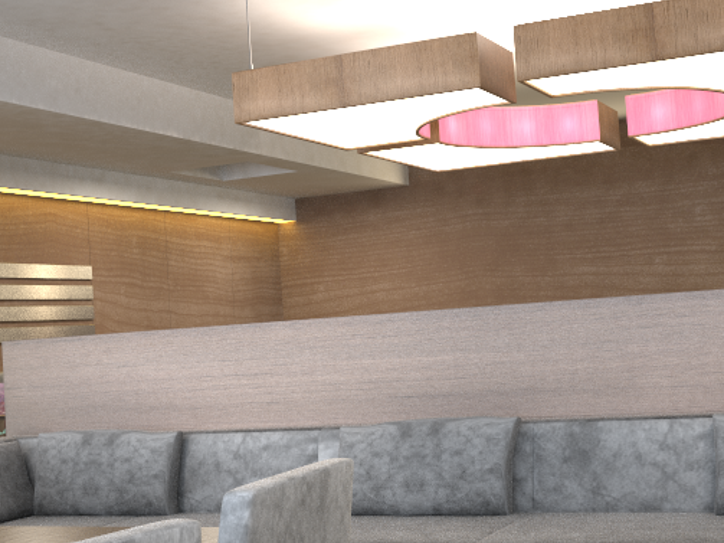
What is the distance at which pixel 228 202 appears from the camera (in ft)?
33.5

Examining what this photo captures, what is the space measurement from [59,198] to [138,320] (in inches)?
48.2

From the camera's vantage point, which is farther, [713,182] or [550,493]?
[713,182]

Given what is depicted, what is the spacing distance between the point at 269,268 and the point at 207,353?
20.8ft

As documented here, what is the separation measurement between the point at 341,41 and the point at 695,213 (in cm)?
416

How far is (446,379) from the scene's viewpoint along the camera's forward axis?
4.41 meters

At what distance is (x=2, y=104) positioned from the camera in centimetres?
622

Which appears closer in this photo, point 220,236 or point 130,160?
point 130,160

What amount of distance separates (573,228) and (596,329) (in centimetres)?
613

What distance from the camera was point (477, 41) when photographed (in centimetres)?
510

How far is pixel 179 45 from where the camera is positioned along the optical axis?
6.60 metres

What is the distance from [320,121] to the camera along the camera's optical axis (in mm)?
5719

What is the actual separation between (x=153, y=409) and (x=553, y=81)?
6.74 feet

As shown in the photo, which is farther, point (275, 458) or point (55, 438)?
point (55, 438)

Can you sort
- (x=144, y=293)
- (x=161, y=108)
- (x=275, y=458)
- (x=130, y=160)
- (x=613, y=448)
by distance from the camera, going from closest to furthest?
(x=613, y=448) → (x=275, y=458) → (x=161, y=108) → (x=130, y=160) → (x=144, y=293)

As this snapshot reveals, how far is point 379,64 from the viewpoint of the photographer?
527cm

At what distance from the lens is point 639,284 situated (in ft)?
32.8

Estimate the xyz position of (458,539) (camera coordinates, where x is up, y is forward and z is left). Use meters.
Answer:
(-0.76, 3.61, -0.27)

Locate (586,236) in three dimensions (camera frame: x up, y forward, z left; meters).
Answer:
(0.28, 10.18, -1.79)

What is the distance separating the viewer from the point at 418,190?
10.8 meters

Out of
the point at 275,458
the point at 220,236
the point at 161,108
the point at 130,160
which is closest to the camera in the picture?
the point at 275,458

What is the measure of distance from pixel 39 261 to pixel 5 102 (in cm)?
227

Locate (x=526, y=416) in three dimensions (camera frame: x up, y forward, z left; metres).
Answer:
(-0.49, 4.29, -0.55)
